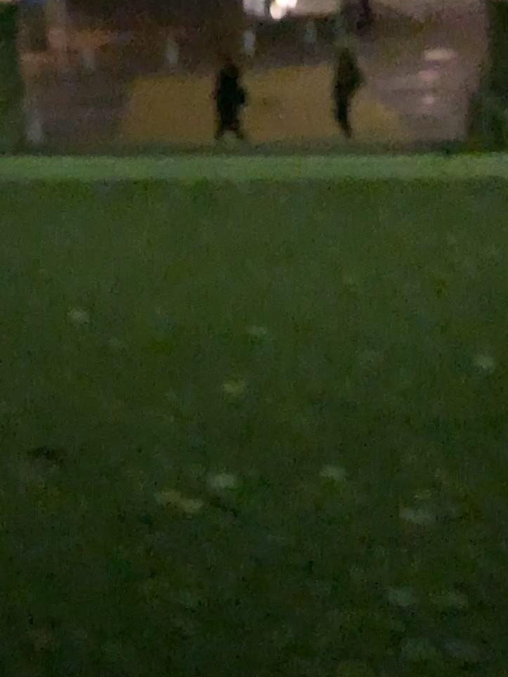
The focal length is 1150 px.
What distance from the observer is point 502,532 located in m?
3.04

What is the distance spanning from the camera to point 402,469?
3391 mm

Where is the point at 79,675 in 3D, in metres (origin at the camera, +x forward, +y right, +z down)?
(2.42, -0.37, 0.72)

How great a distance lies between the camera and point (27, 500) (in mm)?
3165

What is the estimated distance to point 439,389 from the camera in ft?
13.0

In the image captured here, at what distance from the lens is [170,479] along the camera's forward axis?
3313 millimetres

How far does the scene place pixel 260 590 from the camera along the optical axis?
2752mm

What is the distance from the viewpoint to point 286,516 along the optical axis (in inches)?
122

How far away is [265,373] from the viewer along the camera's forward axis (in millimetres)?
4112

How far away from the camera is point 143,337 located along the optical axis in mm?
4488
